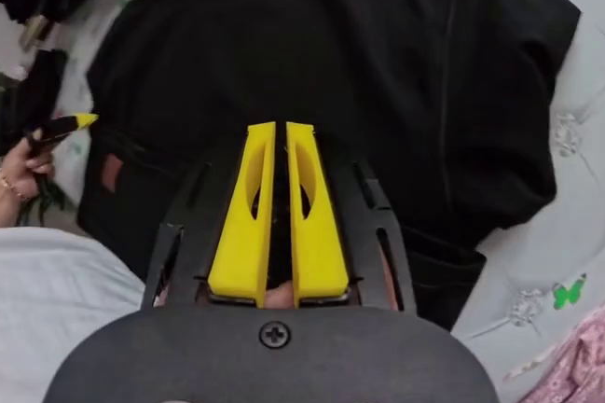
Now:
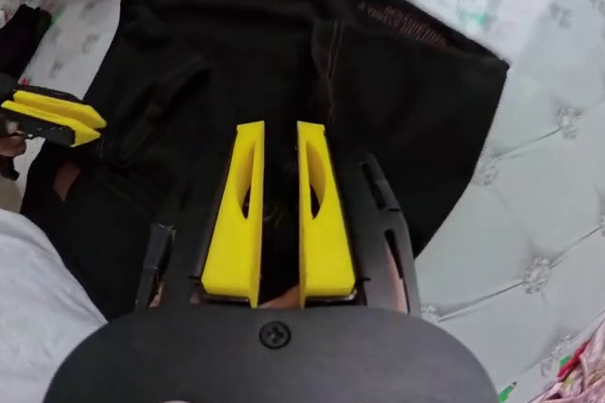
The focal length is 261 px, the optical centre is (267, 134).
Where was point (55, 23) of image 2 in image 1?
[71, 56]
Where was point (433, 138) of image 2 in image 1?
[397, 19]
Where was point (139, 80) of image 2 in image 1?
[149, 67]
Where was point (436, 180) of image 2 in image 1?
[413, 55]
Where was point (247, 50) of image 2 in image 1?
[226, 10]
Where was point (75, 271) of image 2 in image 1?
[131, 250]
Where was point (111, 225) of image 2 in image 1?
[153, 195]
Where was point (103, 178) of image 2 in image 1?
[139, 158]
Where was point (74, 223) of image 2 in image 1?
[123, 207]
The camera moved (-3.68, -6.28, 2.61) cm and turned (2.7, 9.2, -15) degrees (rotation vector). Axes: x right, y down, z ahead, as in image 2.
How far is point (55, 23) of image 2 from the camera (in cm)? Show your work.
Match in image 1: (71, 56)
Lens distortion: too large to triangulate
Depth ≈ 50.5 cm
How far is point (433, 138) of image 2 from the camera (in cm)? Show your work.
Match in image 1: (397, 19)
Lens distortion: too large to triangulate
Depth ≈ 18.6 cm
